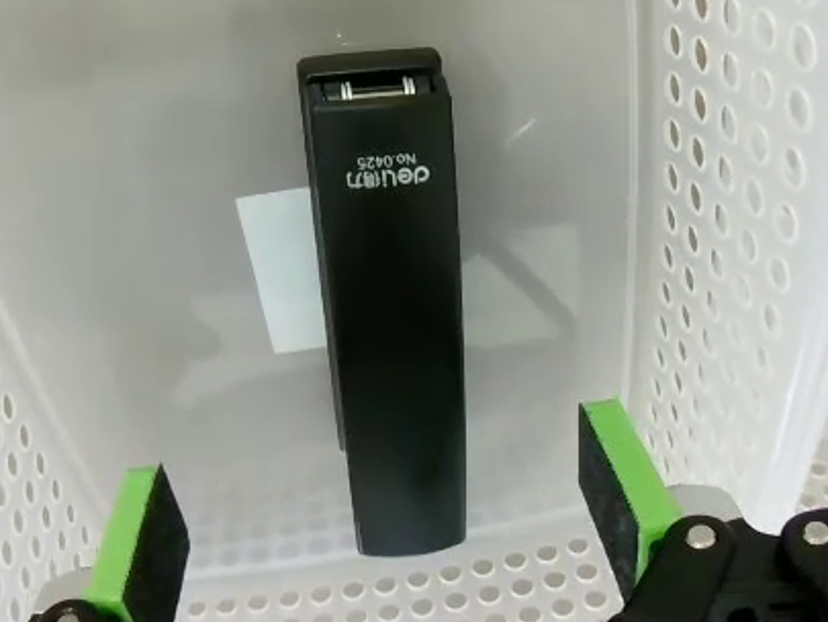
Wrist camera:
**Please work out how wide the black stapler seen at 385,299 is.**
About 2.8 centimetres

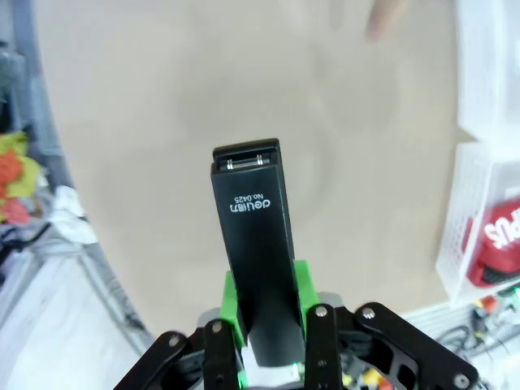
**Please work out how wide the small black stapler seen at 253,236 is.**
About 2.6 centimetres

